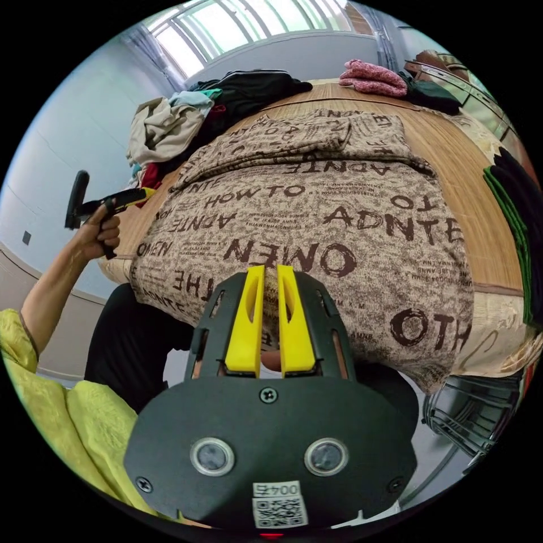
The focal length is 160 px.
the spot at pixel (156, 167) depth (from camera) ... 48.3 cm
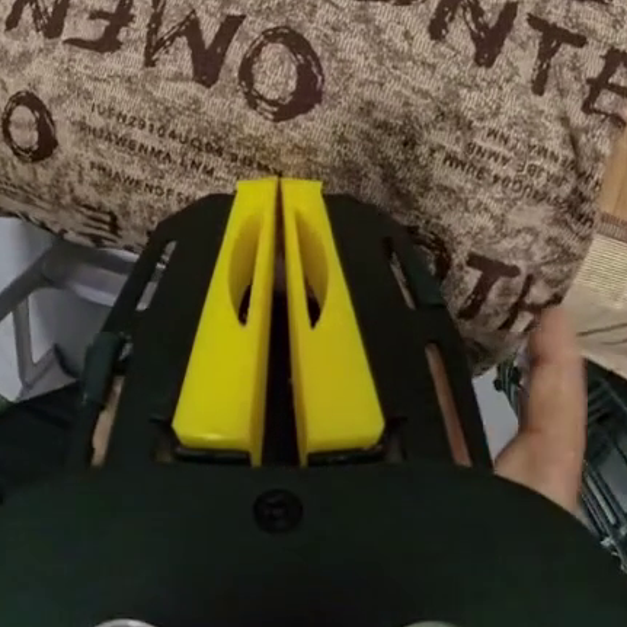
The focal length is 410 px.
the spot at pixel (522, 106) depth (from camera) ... 15.4 cm
